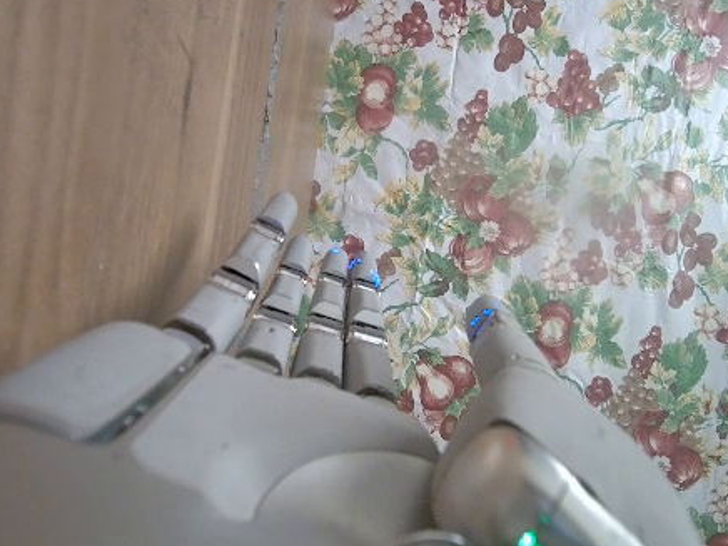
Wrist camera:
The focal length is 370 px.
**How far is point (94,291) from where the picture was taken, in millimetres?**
Roughly 122 mm.

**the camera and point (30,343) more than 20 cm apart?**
No.

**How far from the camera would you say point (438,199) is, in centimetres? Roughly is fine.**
Roughly 56 cm.

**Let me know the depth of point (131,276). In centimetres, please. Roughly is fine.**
Roughly 14 cm.

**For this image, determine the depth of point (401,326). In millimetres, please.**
Roughly 553 mm.

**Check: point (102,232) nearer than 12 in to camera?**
Yes.

